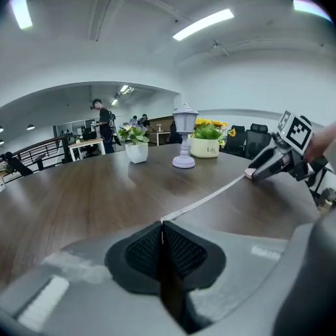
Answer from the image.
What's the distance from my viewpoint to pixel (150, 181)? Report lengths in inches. 9.2 in.
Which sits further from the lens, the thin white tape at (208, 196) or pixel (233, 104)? Pixel (233, 104).
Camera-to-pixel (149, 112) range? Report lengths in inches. 185.3 in.
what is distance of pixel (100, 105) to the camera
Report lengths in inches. 64.8 in.
